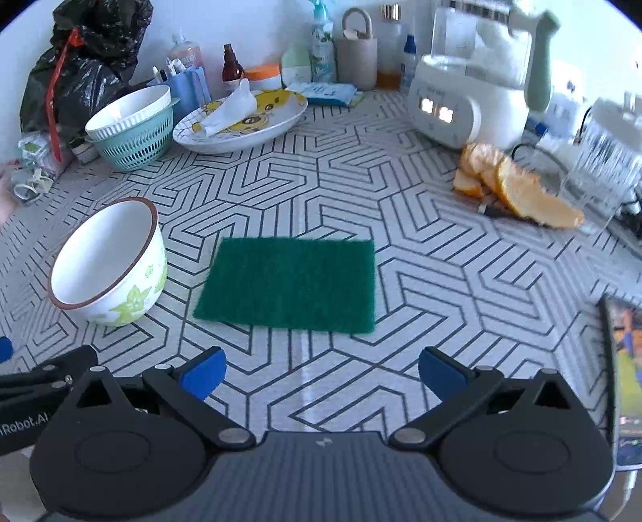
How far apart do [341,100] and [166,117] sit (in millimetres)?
282

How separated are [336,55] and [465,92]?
31.6 cm

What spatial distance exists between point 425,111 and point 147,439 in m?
0.410

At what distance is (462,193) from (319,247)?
0.175 meters

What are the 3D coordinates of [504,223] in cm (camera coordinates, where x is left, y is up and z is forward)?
(-18.9, 5.6, 26.6)

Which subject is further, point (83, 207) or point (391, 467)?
point (83, 207)

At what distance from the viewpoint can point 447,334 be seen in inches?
7.91

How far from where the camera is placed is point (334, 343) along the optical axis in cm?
20.3

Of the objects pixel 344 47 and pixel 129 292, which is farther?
pixel 344 47

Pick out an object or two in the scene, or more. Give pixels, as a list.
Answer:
- phone [625, 381]

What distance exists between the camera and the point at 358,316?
8.41 inches

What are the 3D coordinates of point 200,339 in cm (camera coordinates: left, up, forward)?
(9.2, -4.6, 21.0)

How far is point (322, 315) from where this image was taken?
216 mm

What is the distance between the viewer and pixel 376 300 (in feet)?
0.728

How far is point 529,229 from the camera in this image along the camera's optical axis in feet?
0.853

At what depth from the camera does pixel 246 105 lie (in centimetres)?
40.9

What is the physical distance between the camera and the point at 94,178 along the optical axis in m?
0.401

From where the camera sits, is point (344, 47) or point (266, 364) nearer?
point (266, 364)
